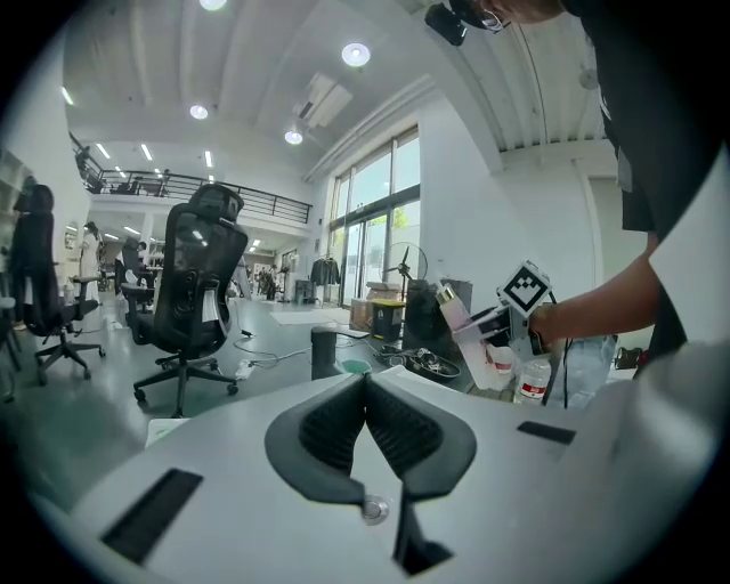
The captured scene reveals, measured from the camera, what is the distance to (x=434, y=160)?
260.4 cm

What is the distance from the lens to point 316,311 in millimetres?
4353

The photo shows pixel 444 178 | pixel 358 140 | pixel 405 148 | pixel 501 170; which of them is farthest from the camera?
pixel 358 140

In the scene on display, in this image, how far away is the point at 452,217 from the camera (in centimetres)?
242.0

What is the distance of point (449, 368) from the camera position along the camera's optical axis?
4.569 feet

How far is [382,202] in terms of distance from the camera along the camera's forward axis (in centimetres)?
393.7

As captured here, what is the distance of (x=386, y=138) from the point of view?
3.90 m

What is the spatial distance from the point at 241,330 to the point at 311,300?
4.11 meters

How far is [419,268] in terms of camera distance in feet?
9.19

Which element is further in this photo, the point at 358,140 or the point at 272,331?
the point at 358,140

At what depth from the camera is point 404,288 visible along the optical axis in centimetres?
307.1

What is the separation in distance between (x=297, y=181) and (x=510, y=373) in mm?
8332

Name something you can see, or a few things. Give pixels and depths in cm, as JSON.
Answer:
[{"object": "bottle", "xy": [478, 343], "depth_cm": 27.1}]

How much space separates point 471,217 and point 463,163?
97.9 centimetres

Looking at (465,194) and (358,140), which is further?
(358,140)

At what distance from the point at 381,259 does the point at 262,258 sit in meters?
6.37

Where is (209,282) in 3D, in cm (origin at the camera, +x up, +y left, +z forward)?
(4.6, 81.5, 71.6)

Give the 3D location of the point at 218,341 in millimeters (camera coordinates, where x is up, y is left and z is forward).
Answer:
(-291, 848, 793)
